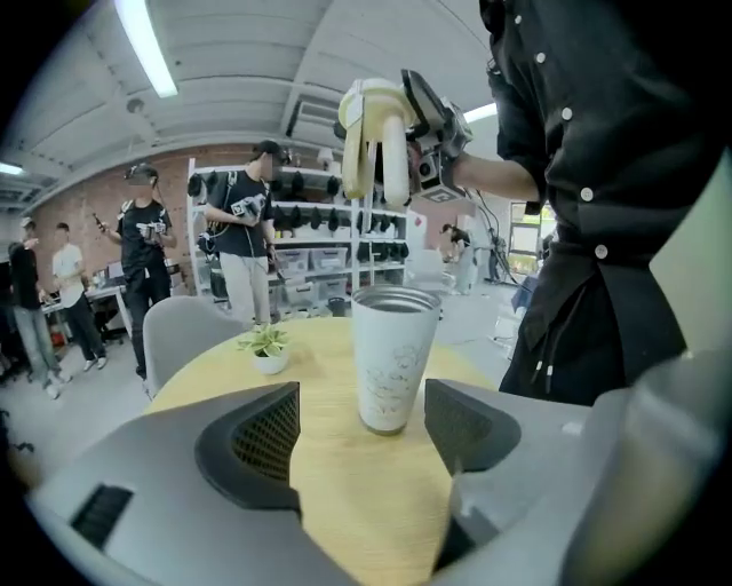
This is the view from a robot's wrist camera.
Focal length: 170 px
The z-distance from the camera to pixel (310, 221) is 2.00 m.
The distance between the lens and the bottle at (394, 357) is 0.14 m.
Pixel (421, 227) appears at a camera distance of 3.07 m.
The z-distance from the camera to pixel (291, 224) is 1.91 m.
